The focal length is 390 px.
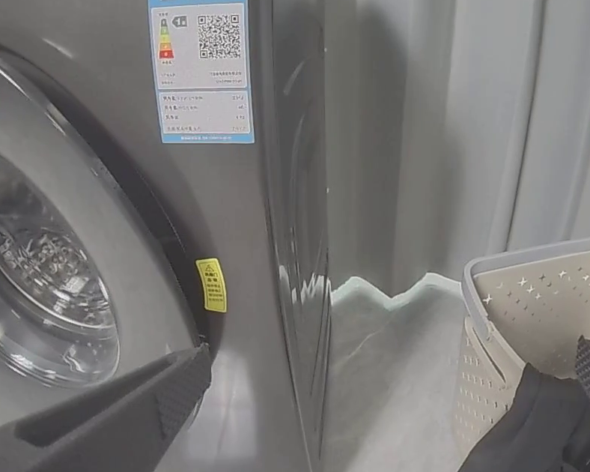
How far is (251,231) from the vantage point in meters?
0.300

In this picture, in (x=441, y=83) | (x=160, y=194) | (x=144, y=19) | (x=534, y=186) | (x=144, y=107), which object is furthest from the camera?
(x=534, y=186)

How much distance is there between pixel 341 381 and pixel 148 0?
765 millimetres

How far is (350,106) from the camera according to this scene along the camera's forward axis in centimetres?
80.3

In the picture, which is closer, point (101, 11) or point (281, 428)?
point (101, 11)

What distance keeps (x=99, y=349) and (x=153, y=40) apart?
14.57 inches

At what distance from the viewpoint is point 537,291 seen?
575 mm

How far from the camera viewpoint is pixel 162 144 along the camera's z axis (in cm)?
27.2

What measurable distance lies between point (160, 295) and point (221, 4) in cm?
20.4

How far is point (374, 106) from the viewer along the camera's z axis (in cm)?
77.6

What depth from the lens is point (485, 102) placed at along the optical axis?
0.733 m

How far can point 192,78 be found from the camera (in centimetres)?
24.3

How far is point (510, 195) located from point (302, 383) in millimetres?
646

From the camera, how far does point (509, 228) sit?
86.8 centimetres

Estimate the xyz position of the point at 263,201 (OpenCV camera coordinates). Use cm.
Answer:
(-2.3, -2.5, 28.6)

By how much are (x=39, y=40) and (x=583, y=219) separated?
3.762 ft

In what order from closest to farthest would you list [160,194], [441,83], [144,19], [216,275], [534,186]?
[144,19] < [160,194] < [216,275] < [441,83] < [534,186]

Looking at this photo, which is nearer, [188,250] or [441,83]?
[188,250]

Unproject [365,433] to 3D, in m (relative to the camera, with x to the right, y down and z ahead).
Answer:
(0.115, 0.371, 0.700)

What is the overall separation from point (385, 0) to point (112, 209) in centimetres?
65.3

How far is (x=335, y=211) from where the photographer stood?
35.43 inches

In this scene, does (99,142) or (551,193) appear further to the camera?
(551,193)

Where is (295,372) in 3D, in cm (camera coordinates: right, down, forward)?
(-0.3, 13.6, 39.2)
